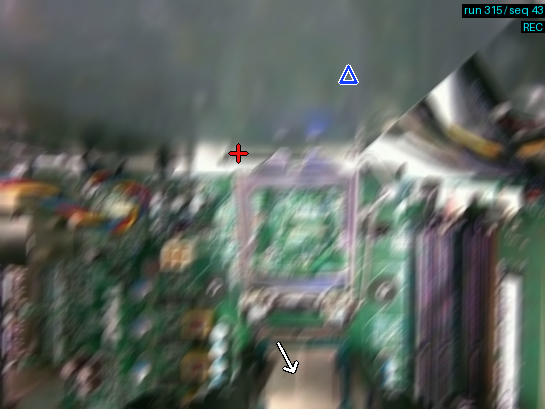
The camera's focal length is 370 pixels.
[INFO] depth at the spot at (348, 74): 6.8 cm.
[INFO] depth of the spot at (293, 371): 14.9 cm.
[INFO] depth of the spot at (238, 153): 15.5 cm.
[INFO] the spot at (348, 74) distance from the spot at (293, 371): 12.3 cm.
